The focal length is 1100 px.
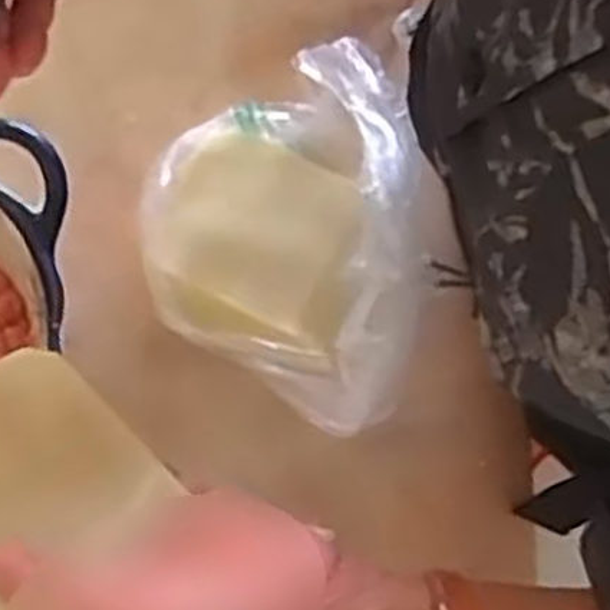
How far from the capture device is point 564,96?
0.957 feet

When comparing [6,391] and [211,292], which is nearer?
[6,391]

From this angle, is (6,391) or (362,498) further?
(362,498)

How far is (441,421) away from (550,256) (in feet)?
0.877

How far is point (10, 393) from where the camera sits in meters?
0.406

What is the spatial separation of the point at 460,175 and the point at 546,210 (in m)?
0.066

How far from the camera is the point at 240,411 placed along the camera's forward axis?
0.575 m

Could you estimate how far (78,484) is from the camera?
405mm

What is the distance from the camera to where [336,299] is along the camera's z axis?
55.4 centimetres

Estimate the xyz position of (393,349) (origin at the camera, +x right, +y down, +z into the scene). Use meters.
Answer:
(0.042, 0.020, 0.512)

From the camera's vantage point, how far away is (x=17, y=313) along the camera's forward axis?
548 mm

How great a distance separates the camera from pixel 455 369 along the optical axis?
0.576m

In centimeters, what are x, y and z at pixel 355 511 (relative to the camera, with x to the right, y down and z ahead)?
(2.6, 10.3, 55.9)

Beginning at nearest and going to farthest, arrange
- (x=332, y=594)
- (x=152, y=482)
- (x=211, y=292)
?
(x=332, y=594) → (x=152, y=482) → (x=211, y=292)

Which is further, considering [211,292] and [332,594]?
[211,292]

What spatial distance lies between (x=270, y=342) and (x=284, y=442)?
56mm

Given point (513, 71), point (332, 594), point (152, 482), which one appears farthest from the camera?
point (152, 482)

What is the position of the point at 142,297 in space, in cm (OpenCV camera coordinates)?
(-8.5, -0.4, 58.5)

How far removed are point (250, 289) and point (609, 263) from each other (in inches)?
11.23

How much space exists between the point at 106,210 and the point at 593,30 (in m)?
0.365

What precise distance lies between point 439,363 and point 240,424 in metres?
0.108

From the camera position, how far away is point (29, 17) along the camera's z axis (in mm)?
381

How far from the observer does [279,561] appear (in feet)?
1.249
